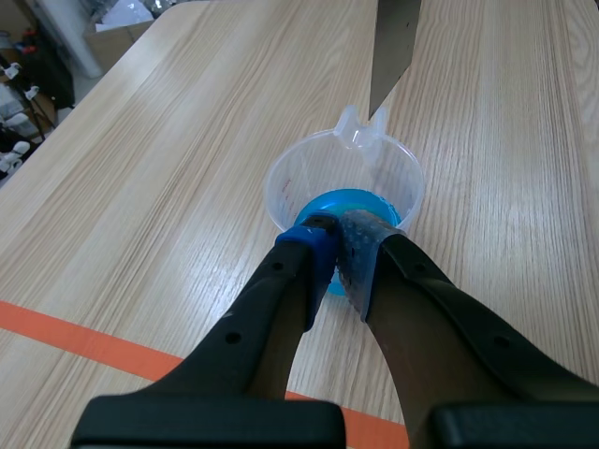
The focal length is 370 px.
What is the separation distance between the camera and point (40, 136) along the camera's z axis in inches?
64.19

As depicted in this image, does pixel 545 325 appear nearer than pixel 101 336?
Yes

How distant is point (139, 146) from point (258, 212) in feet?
0.596

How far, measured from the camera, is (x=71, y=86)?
6.110ft

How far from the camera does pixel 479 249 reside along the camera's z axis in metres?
0.272

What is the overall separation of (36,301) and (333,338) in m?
0.250

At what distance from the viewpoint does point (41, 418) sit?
9.76 inches

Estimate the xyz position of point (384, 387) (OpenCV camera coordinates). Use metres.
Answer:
(0.051, 0.097, 0.227)

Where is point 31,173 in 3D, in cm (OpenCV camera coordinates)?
(-30.4, -6.5, 40.8)

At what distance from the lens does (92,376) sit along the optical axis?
26.0 cm

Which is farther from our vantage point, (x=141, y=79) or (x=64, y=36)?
(x=64, y=36)

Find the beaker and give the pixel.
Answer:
(345, 181)

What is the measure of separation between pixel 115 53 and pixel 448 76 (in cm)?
197.7

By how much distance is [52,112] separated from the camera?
65.92 inches

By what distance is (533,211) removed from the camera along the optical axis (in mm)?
284

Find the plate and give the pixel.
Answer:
(395, 48)

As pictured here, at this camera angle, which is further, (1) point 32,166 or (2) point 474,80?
(1) point 32,166

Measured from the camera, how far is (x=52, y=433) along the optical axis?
9.49 inches
